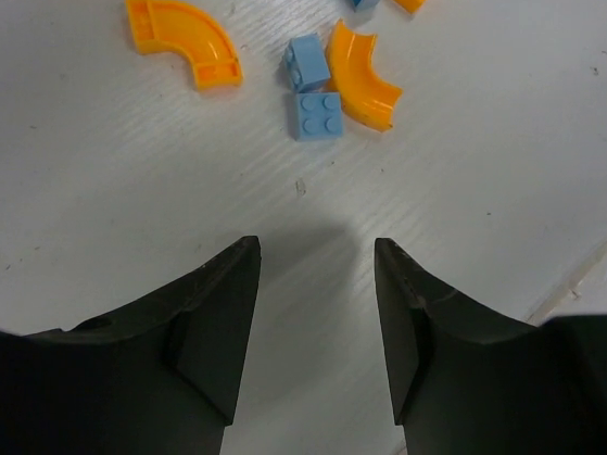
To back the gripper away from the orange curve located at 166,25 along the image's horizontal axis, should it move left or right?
Right.
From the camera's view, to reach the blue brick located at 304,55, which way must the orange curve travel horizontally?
Right.
